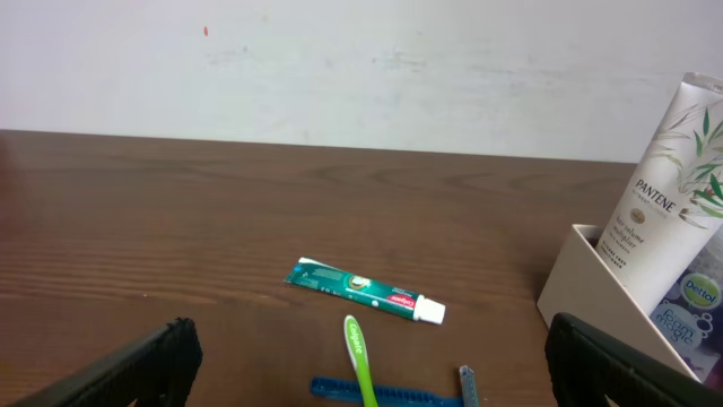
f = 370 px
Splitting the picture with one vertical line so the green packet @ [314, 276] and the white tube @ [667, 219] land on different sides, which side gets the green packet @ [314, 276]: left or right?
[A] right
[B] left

B

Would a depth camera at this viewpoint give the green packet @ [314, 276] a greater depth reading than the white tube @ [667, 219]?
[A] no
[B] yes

B

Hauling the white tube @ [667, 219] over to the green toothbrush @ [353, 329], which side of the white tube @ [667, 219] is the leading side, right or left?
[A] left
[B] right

A

